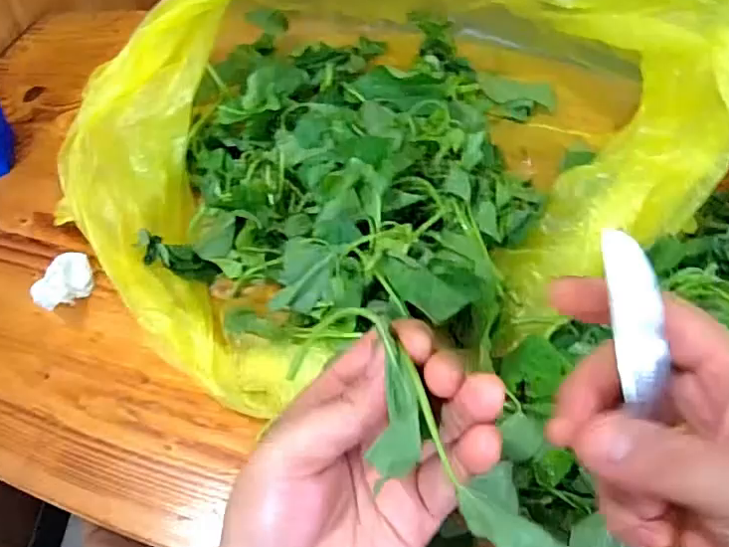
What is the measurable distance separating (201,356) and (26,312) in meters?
0.190

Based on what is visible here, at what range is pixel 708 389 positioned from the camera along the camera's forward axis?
7.55 inches

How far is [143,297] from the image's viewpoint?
1.362ft

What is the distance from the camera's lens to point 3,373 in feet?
1.419

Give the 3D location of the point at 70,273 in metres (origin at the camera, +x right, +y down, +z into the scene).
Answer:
(-0.249, -0.004, 0.474)

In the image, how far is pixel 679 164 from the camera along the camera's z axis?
1.205 feet

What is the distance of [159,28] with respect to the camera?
458 millimetres

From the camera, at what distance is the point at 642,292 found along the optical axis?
194 millimetres

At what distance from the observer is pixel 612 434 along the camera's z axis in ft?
0.563

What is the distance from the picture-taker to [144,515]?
374 mm

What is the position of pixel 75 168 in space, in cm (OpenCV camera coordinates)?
(-23.2, -8.6, 44.6)

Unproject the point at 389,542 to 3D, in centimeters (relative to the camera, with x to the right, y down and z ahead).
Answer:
(0.8, 10.7, 22.7)

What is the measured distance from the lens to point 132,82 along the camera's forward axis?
18.38 inches
